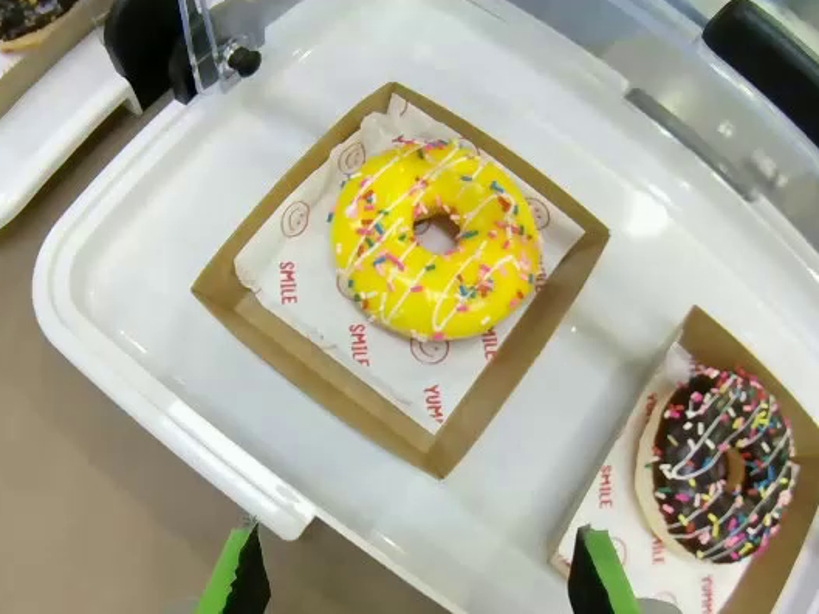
(1) Would the yellow donut at column 428, row 296 go between two walls 20 cm apart? True or false?
Solution: true
(2) I want to know how far the dark sprinkled donut at column 5, row 17 is from the yellow donut at column 428, row 296.
Solution: They're about 32.2 cm apart.
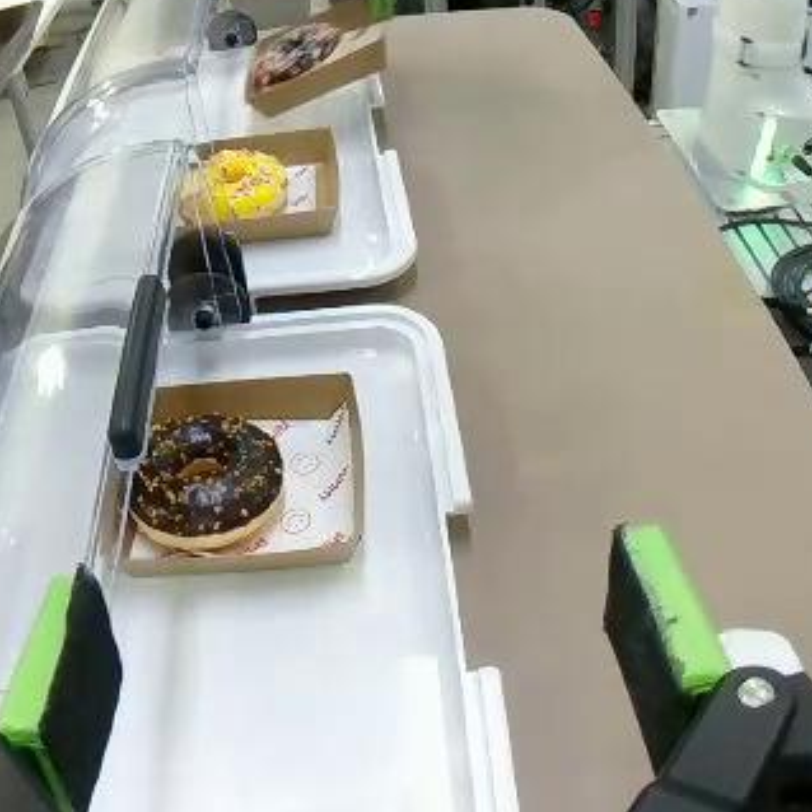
(3) Would the chocolate donut at column 210, row 472 go between two walls 11 cm apart? True or false?
Solution: true
